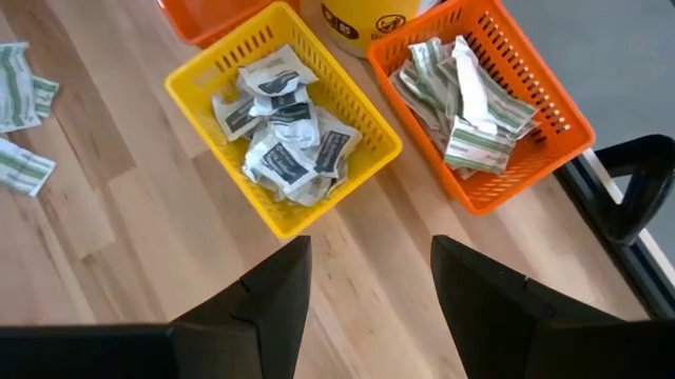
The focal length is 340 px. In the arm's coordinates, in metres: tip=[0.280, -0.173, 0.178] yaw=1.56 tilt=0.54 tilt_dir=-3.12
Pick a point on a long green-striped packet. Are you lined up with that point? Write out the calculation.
Long green-striped packet: pixel (26, 168)
Going straight down, the gripper lands at: (360, 249)
Offset right in the image ≈ -0.295 m
Offset up in the image ≈ 0.068 m
Image right, in the arm's axes = (cos(yaw), sin(yaw)) = (cos(1.56), sin(1.56)) = (0.011, 1.000)
Image up, in the arm's axes = (-sin(yaw), cos(yaw)) = (-1.000, 0.011)
Move = offset right × image right + offset up × image up = -0.295 × (0.011, 1.000) + 0.068 × (-1.000, 0.011) = (-0.071, -0.294) m
Target = tip + move = (0.280, -0.173) + (-0.071, -0.294) = (0.209, -0.467) m
Distance to move = √((-0.071)² + (-0.294)²) = 0.302 m
Lined up (within 0.02 m)? 0.302 ≥ 0.02, so no
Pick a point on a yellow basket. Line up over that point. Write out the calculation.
Yellow basket: pixel (205, 78)
Going straight down, the gripper lands at: (360, 249)
Offset right in the image ≈ -0.124 m
Offset up in the image ≈ 0.134 m
Image right, in the arm's axes = (cos(yaw), sin(yaw)) = (cos(1.56), sin(1.56)) = (0.011, 1.000)
Image up, in the arm's axes = (-sin(yaw), cos(yaw)) = (-1.000, 0.011)
Move = offset right × image right + offset up × image up = -0.124 × (0.011, 1.000) + 0.134 × (-1.000, 0.011) = (-0.135, -0.123) m
Target = tip + move = (0.280, -0.173) + (-0.135, -0.123) = (0.145, -0.296) m
Distance to move = √((-0.135)² + (-0.123)²) = 0.183 m
Lined up before the move (within 0.02 m)? 0.183 ≥ 0.02, so no
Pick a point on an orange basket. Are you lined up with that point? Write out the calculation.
Orange basket: pixel (477, 19)
Going straight down, the gripper lands at: (360, 249)
Offset right in the image ≈ 0.098 m
Offset up in the image ≈ 0.190 m
Image right, in the arm's axes = (cos(yaw), sin(yaw)) = (cos(1.56), sin(1.56)) = (0.011, 1.000)
Image up, in the arm's axes = (-sin(yaw), cos(yaw)) = (-1.000, 0.011)
Move = offset right × image right + offset up × image up = 0.098 × (0.011, 1.000) + 0.190 × (-1.000, 0.011) = (-0.189, 0.100) m
Target = tip + move = (0.280, -0.173) + (-0.189, 0.100) = (0.091, -0.073) m
Distance to move = √((-0.189)² + 0.100²) = 0.214 m
Lined up (within 0.02 m)? 0.214 ≥ 0.02, so no
